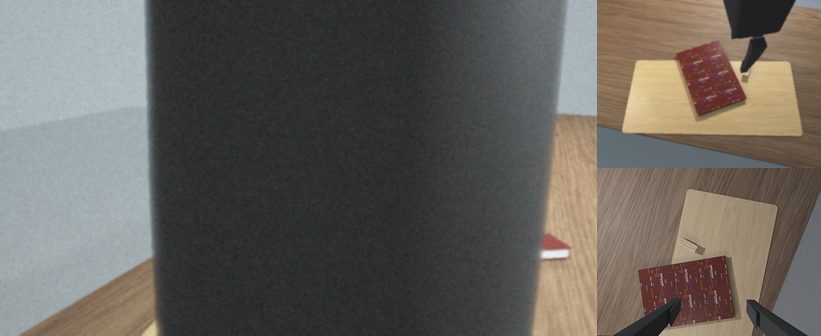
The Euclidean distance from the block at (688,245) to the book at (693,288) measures 10.4 cm.
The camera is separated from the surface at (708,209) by 37.4 cm.
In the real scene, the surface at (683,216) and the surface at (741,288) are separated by 22.8 cm, point to point.
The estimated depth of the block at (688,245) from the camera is 36.0 cm.
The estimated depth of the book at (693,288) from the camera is 36.0 cm.
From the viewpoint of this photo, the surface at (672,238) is 37.9 cm away.
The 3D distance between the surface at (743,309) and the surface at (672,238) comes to 24.9 cm.
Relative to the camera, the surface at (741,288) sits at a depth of 36.3 cm.
